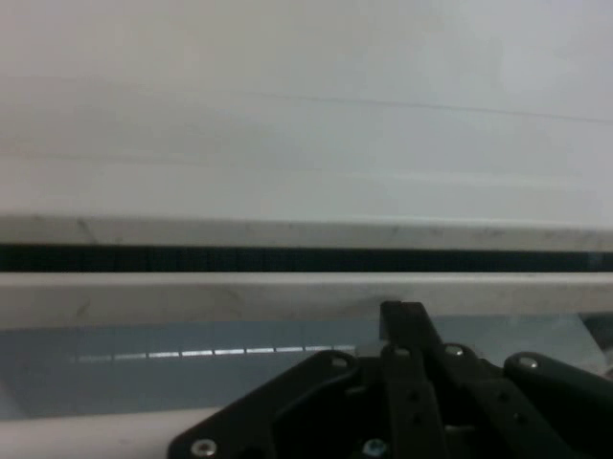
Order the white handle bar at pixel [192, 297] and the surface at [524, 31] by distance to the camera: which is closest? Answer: The white handle bar at pixel [192, 297].
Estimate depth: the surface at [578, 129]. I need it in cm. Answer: 24 cm.
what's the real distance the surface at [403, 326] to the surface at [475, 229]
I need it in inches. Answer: 2 in.
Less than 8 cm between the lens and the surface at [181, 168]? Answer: No.
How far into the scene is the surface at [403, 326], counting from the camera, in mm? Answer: 155 mm.
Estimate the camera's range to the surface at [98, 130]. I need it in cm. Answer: 18 cm.
